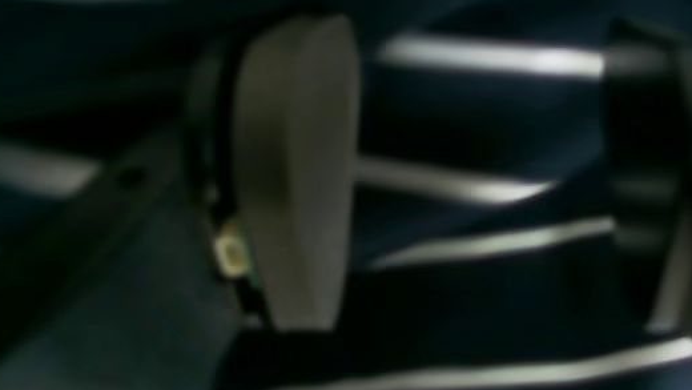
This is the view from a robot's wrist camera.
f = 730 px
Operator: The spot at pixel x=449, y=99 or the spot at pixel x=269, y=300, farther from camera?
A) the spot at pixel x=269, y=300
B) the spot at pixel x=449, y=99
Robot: B)
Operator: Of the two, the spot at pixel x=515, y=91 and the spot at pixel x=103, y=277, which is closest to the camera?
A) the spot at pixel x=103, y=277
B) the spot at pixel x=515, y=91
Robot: A)
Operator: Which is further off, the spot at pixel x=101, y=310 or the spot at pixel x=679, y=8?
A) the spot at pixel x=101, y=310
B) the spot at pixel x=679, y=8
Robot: B)
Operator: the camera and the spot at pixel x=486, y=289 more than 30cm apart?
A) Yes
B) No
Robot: B)
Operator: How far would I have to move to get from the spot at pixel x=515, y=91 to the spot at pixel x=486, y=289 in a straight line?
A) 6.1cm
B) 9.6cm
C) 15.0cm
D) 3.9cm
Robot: D)
